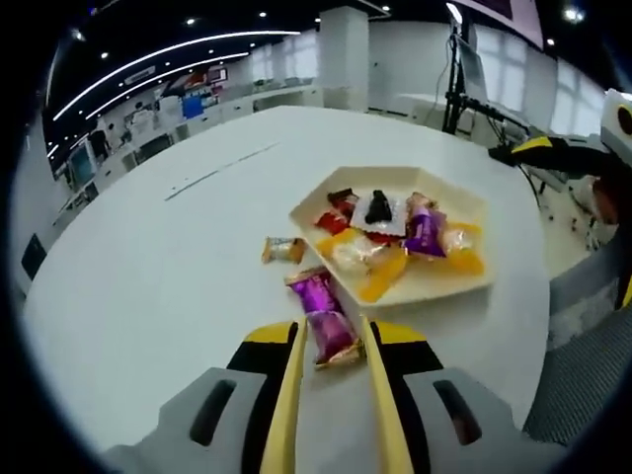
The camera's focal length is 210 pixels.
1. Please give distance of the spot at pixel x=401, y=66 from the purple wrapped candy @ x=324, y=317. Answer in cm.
Roughly 485.7 centimetres.
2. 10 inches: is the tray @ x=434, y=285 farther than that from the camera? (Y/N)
N
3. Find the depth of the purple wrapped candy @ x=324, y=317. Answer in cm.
Around 13.4 centimetres.
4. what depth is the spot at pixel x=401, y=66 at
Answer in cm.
312.3 centimetres from the camera.
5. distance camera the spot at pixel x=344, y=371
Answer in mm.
It's 121 millimetres away.
